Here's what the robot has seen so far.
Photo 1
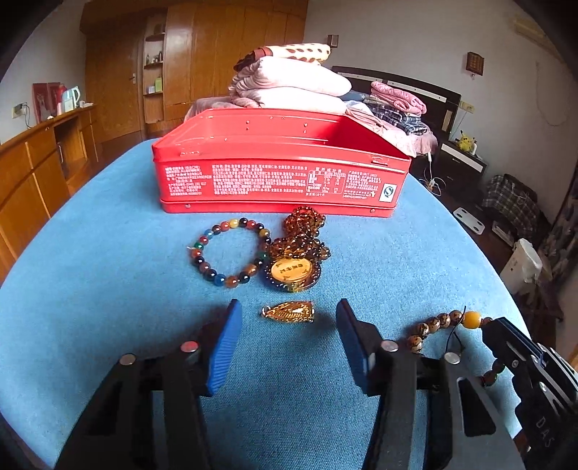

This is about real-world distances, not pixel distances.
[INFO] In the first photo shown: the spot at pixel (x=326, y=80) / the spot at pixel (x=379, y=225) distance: 127.4 cm.
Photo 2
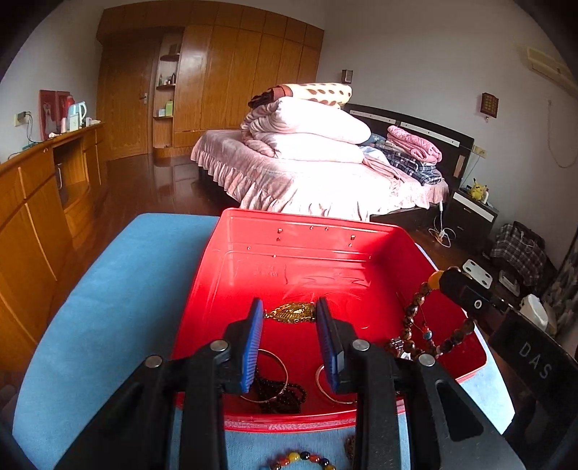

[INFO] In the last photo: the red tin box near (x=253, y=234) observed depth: 28.9 cm.
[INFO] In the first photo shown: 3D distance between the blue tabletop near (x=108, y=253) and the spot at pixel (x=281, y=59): 121.2 cm.
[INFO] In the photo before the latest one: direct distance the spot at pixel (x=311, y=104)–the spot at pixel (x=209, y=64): 251.5 cm.
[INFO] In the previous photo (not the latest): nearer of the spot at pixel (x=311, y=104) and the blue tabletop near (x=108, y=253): The blue tabletop near (x=108, y=253).
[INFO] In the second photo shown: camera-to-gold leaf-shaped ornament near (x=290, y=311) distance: 12.3 cm.
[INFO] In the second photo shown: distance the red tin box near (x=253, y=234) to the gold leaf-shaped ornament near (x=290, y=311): 18.1 cm.
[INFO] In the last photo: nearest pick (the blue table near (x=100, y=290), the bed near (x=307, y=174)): The blue table.
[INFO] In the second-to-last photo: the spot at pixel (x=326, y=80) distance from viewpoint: 103.6 cm.
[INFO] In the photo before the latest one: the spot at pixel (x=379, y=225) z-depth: 20.9 cm.
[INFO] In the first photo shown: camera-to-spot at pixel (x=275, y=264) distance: 14.9 cm.
